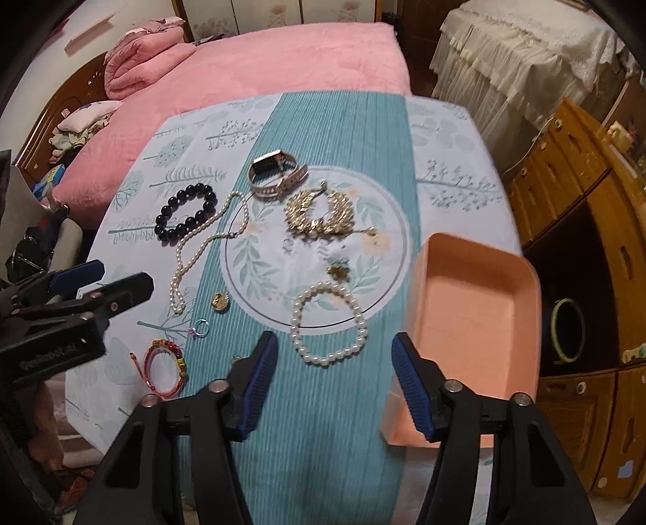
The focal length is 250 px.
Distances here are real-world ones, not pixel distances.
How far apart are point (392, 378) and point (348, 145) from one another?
0.959 feet

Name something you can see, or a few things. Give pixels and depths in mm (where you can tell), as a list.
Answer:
- wooden dresser [598,226]
- pink bed [263,69]
- empty peach tray [477,319]: 217 mm
- white pearl bracelet [329,323]
- table [444,133]: 320 mm

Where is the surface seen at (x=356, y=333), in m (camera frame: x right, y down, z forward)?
(0.021, 0.051, 0.221)

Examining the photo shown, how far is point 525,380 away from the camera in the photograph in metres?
0.163

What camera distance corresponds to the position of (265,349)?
10.2cm

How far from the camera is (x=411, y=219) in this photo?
0.859 ft

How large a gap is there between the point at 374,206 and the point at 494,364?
0.704 ft

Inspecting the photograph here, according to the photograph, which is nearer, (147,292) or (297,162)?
(147,292)

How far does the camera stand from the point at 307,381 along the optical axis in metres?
0.207

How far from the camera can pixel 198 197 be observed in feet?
0.945

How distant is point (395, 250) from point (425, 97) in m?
1.909

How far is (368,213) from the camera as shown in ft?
0.873

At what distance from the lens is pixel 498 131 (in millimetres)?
749

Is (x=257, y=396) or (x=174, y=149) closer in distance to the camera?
(x=257, y=396)

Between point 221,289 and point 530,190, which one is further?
point 530,190

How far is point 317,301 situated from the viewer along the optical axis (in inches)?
9.16

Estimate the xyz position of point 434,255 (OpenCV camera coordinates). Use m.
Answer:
(0.099, -0.022, 0.229)

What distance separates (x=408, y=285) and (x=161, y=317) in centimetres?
27.1
